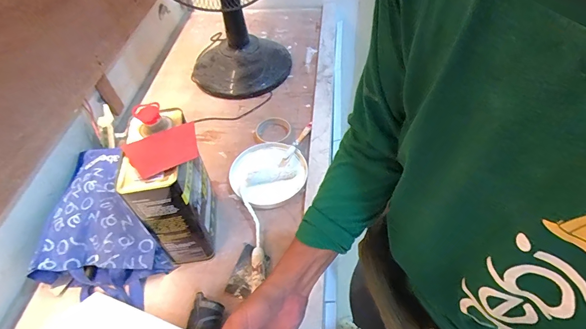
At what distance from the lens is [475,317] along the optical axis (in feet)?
1.219

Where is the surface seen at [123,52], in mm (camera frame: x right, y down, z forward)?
(-449, -297, 907)

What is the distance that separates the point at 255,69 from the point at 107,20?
377 mm

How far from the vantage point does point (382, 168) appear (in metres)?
0.453

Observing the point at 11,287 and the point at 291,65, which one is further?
the point at 291,65

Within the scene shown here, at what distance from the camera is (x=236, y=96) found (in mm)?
958

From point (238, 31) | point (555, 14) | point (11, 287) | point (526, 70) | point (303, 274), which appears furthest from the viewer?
point (238, 31)

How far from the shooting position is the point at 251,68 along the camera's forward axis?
0.974 meters

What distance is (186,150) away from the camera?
0.522 meters

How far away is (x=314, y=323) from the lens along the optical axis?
56.7cm

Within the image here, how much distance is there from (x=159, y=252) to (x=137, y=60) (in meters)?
0.606

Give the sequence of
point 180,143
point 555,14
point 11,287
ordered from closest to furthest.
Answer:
1. point 555,14
2. point 180,143
3. point 11,287

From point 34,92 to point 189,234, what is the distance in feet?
1.349

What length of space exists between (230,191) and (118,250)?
25.1cm

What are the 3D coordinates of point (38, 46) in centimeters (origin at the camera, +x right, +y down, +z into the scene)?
(-43.0, -19.9, 58.0)

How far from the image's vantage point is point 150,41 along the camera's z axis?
1.051m

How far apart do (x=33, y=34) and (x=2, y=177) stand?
0.287 m

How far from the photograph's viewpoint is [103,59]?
822 millimetres

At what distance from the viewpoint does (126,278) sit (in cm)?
63.7

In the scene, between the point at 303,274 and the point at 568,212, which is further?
the point at 303,274

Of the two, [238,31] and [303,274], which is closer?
[303,274]

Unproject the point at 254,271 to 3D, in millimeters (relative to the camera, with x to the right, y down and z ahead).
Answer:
(-68, 192, 615)

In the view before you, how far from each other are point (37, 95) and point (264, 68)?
1.764 ft
